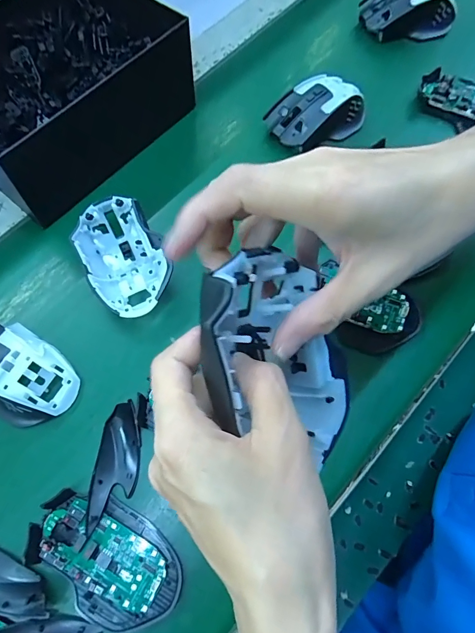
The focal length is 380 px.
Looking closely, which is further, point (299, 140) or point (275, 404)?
point (299, 140)

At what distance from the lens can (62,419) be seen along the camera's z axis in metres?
0.30

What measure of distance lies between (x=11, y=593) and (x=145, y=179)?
42.3 cm

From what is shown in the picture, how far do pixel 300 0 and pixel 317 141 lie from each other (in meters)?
0.24

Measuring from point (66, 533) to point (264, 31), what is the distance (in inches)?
23.19

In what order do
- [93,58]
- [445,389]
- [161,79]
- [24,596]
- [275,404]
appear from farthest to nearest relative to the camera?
1. [93,58]
2. [161,79]
3. [445,389]
4. [24,596]
5. [275,404]

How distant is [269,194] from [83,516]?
0.26 m

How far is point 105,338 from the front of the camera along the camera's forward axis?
0.34 m

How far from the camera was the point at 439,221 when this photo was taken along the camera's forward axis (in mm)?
172

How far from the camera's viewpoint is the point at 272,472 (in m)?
0.14

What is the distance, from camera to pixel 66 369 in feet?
1.01

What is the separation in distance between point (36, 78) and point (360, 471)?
51.4 centimetres

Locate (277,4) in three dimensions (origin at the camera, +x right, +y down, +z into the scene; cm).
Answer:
(4.6, -39.6, 54.7)

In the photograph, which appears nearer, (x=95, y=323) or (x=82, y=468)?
(x=82, y=468)

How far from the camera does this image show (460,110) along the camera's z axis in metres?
0.46

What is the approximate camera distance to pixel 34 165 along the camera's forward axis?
0.34 m

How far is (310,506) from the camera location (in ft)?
0.44

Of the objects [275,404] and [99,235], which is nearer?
[275,404]

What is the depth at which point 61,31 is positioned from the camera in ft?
1.46

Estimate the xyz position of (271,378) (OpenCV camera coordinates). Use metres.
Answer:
(0.013, 0.027, 0.160)

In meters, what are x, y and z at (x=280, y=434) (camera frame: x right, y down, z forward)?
(0.016, 0.047, 0.145)

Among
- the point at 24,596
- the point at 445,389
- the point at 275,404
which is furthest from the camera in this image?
the point at 445,389

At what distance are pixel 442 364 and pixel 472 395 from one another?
35mm
